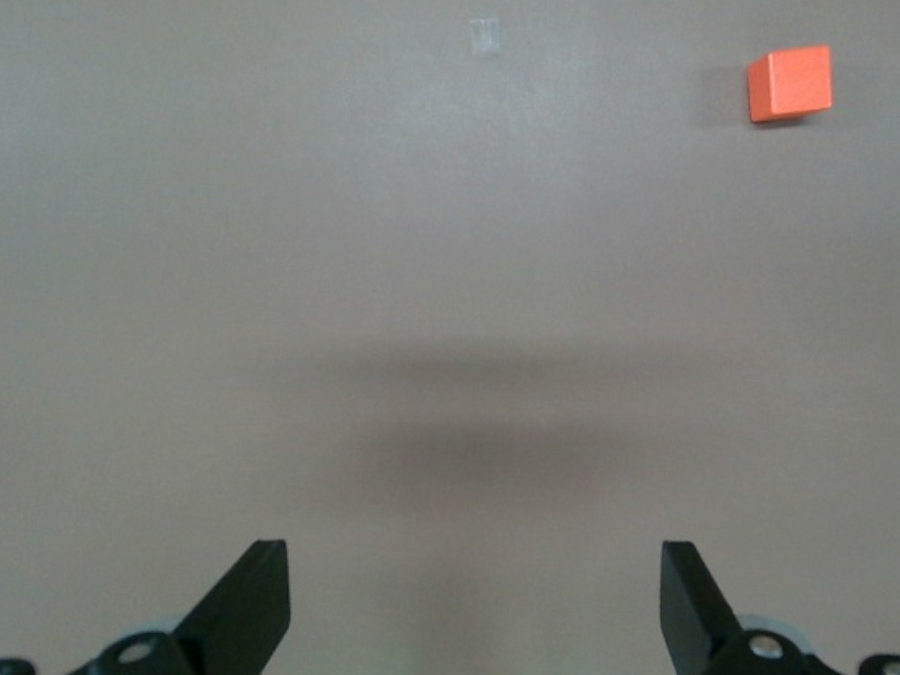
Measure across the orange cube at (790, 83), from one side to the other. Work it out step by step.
Physical size ≈ 5.4 cm
Edges: (786, 49), (794, 117)
Apparent size = sqrt((794 - 786)^2 + (117 - 49)^2) = 68 px
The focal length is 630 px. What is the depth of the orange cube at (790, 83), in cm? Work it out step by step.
Depth = focal length * physical size / apparent size = 630 * 5.4 / 68 = 50.0 cm
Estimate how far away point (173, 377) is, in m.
0.59
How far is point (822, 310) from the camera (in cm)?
58.8
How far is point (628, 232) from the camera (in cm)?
57.4
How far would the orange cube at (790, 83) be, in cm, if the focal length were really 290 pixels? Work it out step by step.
Depth = focal length * physical size / apparent size = 290 * 5.4 / 68 = 23.0 cm
